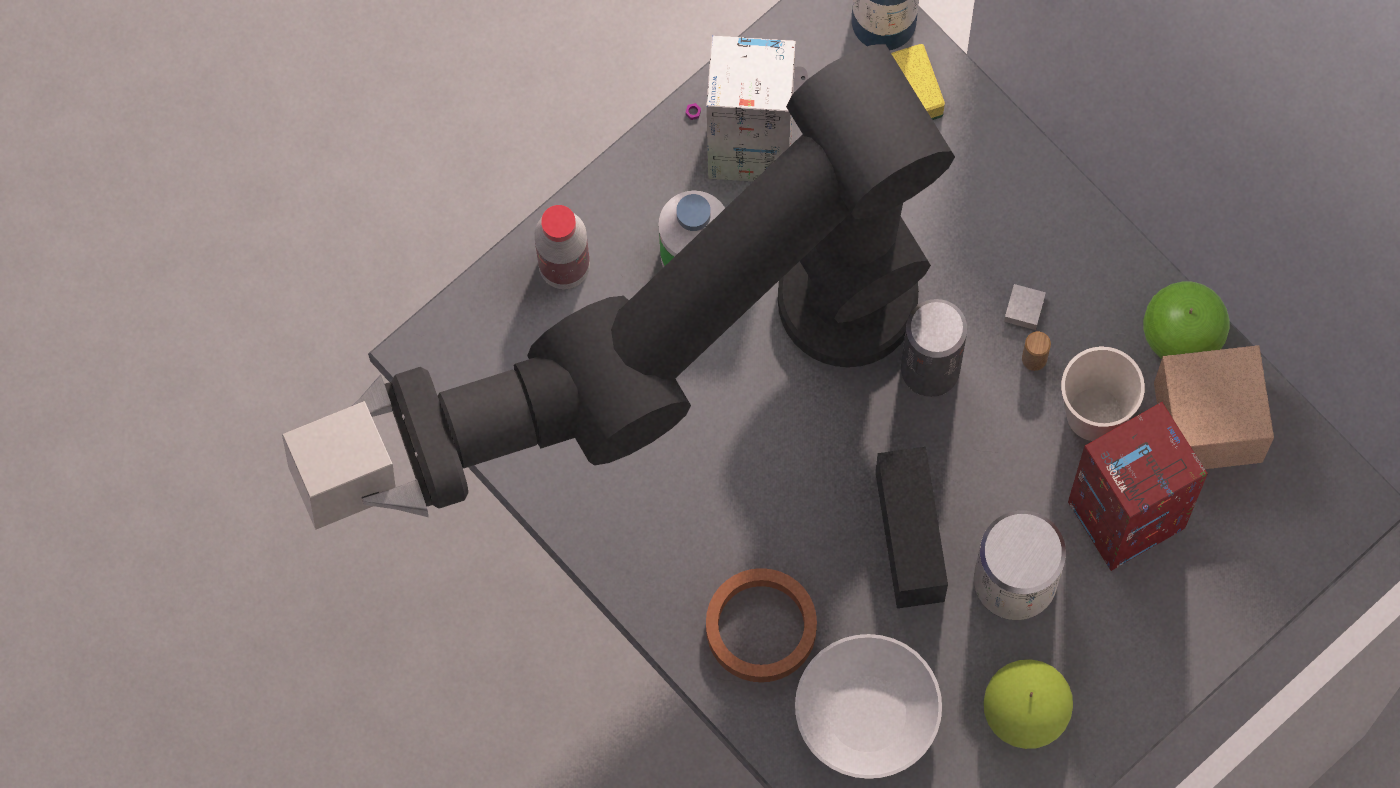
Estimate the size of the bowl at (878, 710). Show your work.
Actual size ≈ 12.7 cm
Edges: (803, 673), (933, 738)
Apparent size = sqrt((933 - 803)^2 + (738 - 673)^2) = 145 px
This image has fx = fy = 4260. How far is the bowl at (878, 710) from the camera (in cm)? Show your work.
Depth = focal length * actual size / apparent size = 4260 * 12.7 / 145 = 373.1 cm
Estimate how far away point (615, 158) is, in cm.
387.7
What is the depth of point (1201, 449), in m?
3.721
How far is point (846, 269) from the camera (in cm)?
361.9
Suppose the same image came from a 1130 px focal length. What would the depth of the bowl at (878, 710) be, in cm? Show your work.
Depth = focal length * actual size / apparent size = 1130 * 12.7 / 145 = 99.0 cm
